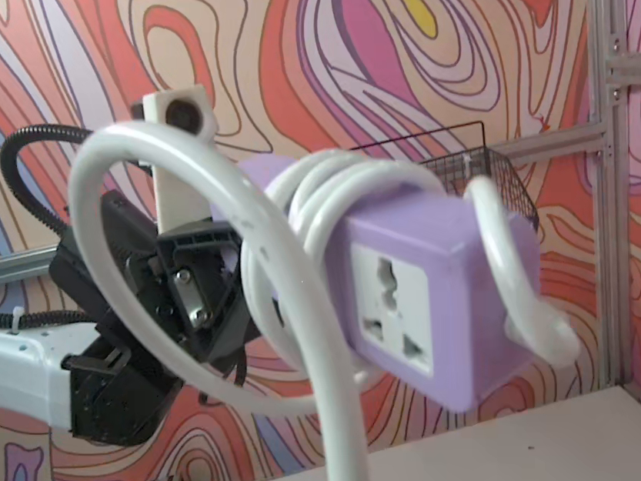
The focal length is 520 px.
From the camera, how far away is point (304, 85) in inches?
27.26

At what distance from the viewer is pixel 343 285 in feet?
0.570

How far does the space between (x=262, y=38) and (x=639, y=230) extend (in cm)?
59.3

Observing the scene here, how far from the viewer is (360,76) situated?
0.695 meters

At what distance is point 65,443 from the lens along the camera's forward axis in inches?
31.48

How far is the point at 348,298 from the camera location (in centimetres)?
17.5

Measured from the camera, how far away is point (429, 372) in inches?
5.96

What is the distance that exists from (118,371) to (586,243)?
701 millimetres

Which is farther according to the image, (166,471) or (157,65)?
(166,471)

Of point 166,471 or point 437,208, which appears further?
point 166,471

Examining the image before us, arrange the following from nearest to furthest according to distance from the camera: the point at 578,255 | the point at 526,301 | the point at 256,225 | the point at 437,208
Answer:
the point at 256,225 → the point at 526,301 → the point at 437,208 → the point at 578,255

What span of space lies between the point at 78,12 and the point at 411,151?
0.453 meters

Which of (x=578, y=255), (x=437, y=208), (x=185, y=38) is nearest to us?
(x=437, y=208)

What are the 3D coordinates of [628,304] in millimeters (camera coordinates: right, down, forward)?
(484, 93, 783)

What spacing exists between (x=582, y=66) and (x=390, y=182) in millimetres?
684

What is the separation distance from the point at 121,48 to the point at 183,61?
76 millimetres

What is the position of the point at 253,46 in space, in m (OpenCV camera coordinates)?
(-0.085, -0.236, 0.675)

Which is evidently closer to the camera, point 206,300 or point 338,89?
point 206,300

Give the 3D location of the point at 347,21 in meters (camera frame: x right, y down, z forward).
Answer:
(0.037, -0.269, 0.676)

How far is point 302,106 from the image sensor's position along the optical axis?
69.9cm

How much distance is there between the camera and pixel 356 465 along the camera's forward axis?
0.270 ft

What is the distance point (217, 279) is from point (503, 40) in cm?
58.6

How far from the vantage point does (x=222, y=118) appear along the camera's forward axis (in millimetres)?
695
